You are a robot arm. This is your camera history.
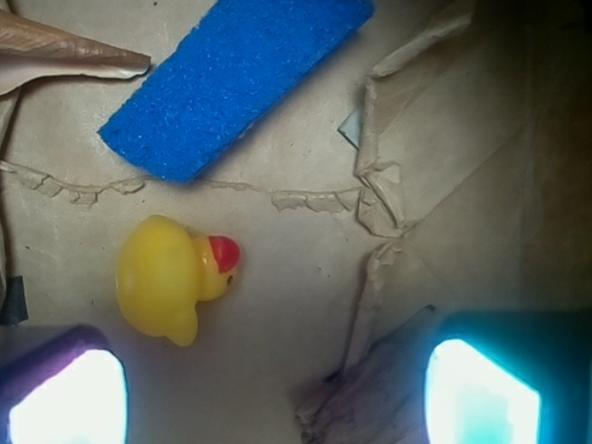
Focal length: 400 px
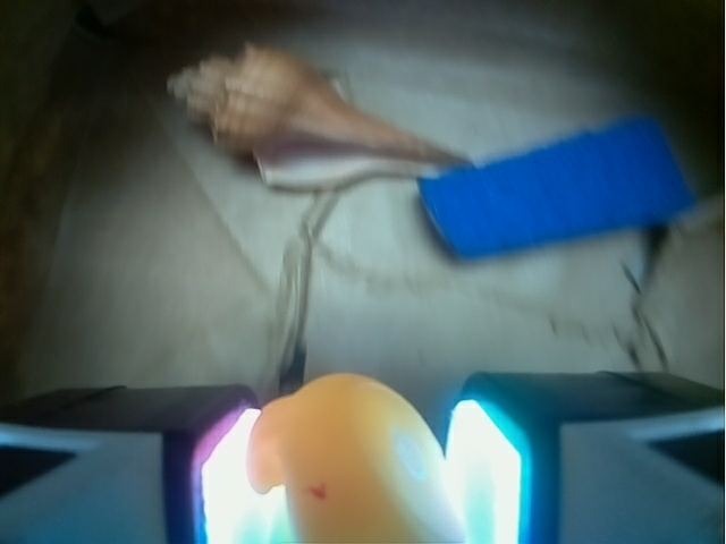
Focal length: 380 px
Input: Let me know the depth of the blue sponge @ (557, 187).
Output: About 9.3 cm from the camera.
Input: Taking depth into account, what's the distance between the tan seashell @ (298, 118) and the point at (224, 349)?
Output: Around 7.2 cm.
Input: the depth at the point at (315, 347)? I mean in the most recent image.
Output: Roughly 11.5 cm.
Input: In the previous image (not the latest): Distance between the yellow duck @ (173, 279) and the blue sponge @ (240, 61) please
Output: Somewhere around 5.5 cm.
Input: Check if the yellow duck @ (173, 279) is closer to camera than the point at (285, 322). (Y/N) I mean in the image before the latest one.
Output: Y
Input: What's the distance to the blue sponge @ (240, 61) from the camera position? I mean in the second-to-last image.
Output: I'd estimate 9.3 cm.
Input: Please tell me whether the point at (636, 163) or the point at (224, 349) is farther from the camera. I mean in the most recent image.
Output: The point at (224, 349) is farther.
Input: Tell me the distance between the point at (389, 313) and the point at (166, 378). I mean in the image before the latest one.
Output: 7.0 cm
